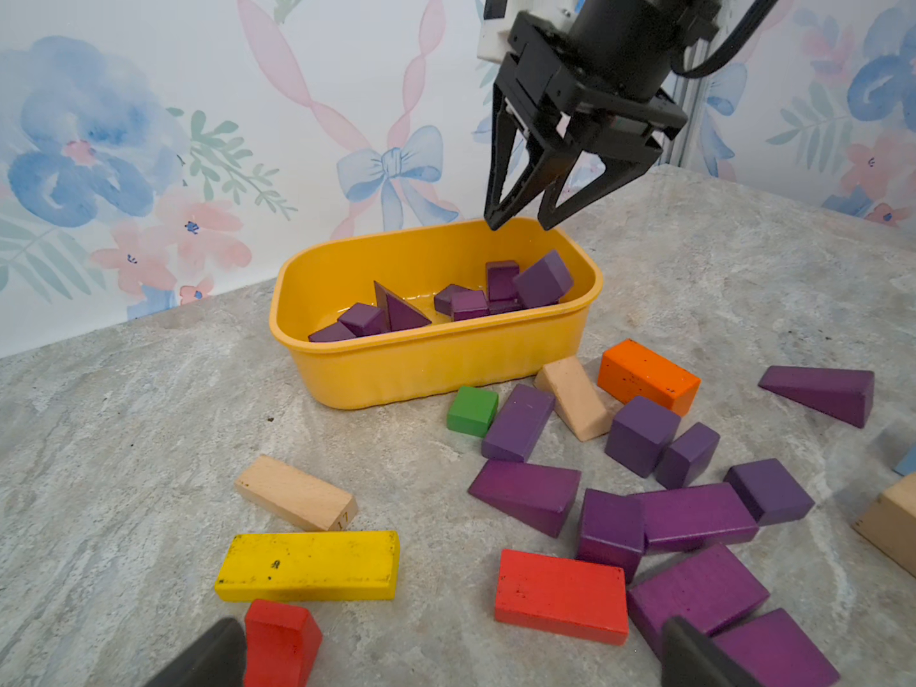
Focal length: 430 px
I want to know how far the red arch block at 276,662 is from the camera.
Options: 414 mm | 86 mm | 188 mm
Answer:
188 mm
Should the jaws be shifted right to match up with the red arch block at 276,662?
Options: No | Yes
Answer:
No
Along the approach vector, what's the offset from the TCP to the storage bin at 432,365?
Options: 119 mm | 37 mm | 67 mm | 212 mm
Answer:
212 mm
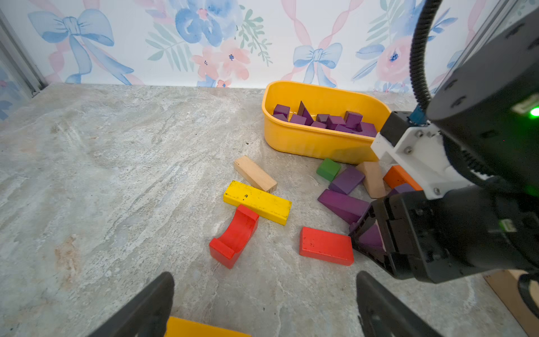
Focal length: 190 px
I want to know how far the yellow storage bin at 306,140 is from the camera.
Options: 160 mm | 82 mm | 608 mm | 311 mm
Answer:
311 mm
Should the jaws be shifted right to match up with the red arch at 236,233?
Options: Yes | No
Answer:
No
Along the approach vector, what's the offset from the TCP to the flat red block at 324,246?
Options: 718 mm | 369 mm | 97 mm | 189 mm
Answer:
97 mm
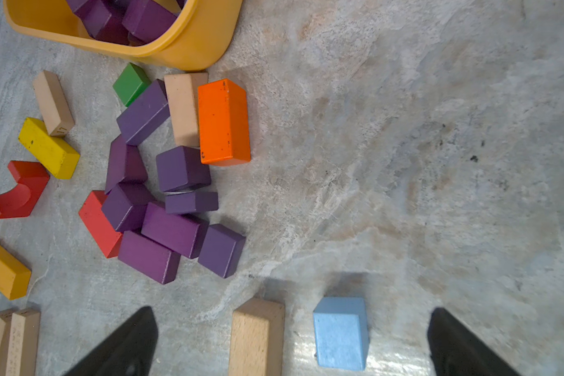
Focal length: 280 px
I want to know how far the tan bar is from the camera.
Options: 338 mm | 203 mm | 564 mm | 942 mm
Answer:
203 mm
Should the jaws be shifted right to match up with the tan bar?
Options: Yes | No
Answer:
No
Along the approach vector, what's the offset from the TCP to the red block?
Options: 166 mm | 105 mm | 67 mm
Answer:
166 mm
